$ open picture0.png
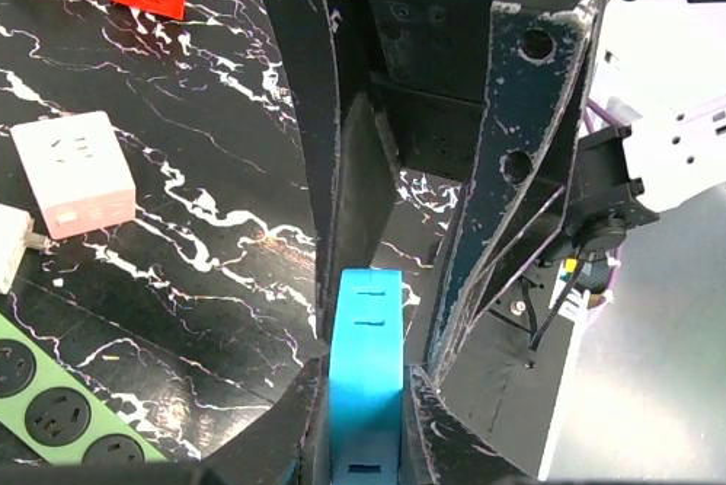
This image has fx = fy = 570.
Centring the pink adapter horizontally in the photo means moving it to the right.
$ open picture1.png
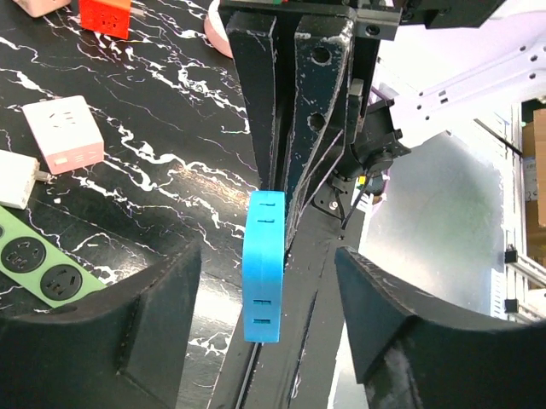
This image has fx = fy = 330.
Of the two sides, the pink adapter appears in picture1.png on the left.
